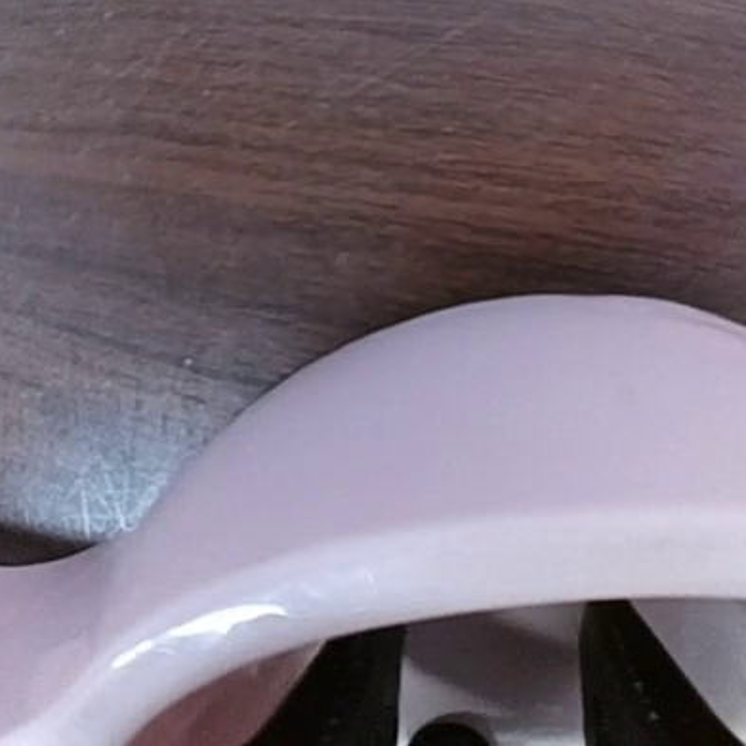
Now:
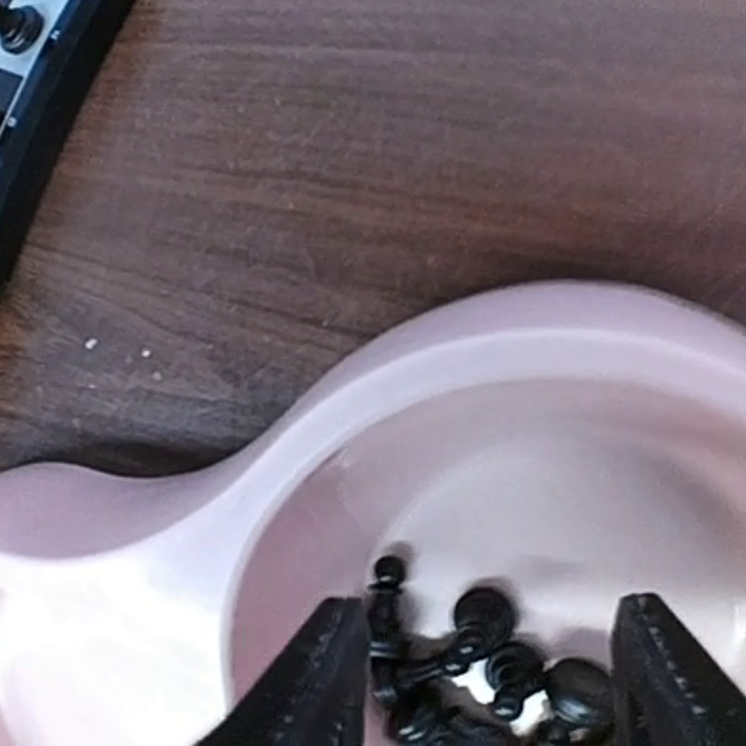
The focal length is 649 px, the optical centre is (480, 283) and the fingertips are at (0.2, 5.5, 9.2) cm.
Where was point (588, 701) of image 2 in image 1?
out of view
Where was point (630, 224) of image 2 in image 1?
[666, 193]
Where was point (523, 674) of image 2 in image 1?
out of view
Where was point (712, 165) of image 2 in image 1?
out of view
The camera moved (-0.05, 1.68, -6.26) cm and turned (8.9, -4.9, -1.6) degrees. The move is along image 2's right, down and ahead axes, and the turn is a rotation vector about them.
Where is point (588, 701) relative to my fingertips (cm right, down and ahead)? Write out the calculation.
Match in image 1: out of view, so can't triangulate
Estimated depth ~ 12.9 cm
Right of the camera ~ 2.5 cm
Down from the camera ~ 9.8 cm
Offset = (right, down, depth) - fingertips = (2.5, 9.8, 12.9) - (0.2, 5.5, 9.2) = (2.3, 4.3, 3.7) cm
Is that point where the fingertips would close? no
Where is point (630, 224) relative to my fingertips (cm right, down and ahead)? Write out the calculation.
Match in image 1: (666, 193)
Lens distortion: small
With the camera's turn undone = (666, 193) rotated by (-8.9, 4.9, 1.6) degrees = (727, 299)
Parallax in x = 727 - 630 = 97 px
Pixels from centre = 727 - 480 = 247 px
Depth = (focal length * move right - pixels from centre * move ahead) / parallax = (649 * (-0.05) - 247 * (-6.26)) / 97 = (-32.45 - (-1546.22)) / 97 = 1513.77 / 97 = 15.6 cm
Right of the camera = (x - centre x) * depth / focal length = (630 - 480) * 15.6 / 649 = 3.6 cm
Down from the camera = (y - centre y) * depth / focal length = (224 - 283) * 15.6 / 649 = -1.4 cm
Offset = (right, down, depth) - fingertips = (3.6, -1.4, 15.6) - (0.2, 5.5, 9.2) = (3.4, -6.9, 6.4) cm
Is that point where the fingertips would close? no
